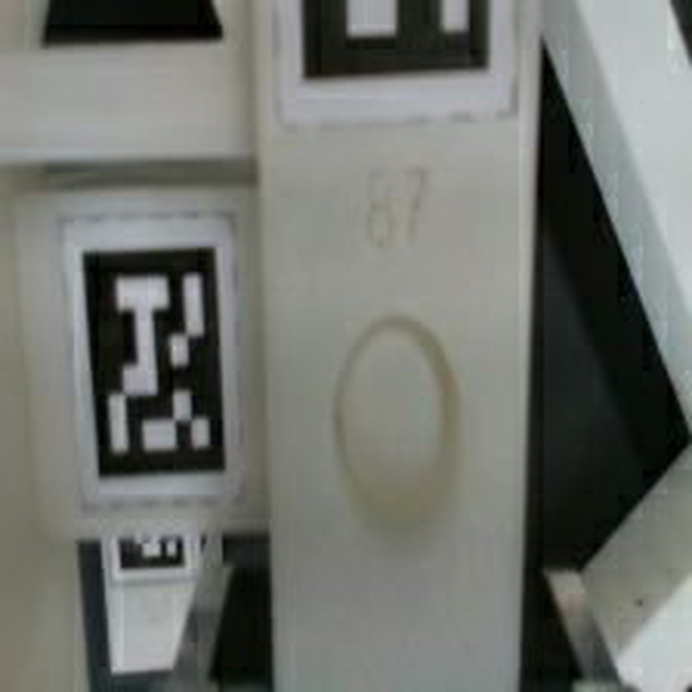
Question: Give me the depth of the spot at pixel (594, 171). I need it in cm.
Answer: ~16.3 centimeters.

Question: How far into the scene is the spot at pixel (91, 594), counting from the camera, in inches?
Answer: ~7.3 inches.

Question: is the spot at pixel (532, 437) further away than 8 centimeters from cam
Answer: Yes.

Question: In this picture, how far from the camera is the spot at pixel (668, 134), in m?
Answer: ~0.135 meters.

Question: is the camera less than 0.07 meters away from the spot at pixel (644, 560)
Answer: No.

